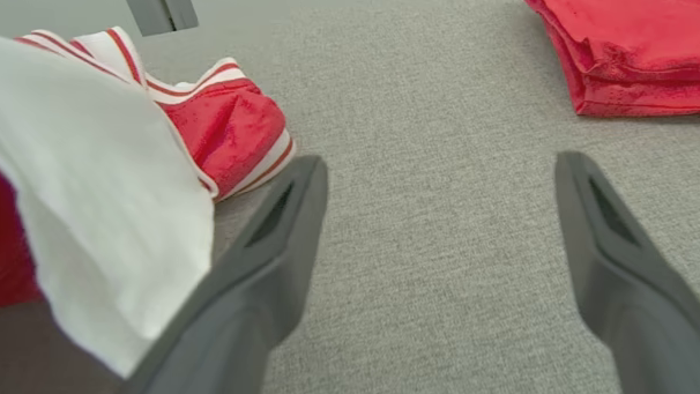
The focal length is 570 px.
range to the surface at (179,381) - 71 mm
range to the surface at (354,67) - 355 mm
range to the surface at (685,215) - 228 mm
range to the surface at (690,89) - 264 mm
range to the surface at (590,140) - 268 mm
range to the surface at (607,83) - 267 mm
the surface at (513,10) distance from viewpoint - 390 mm
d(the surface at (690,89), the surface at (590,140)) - 58 mm
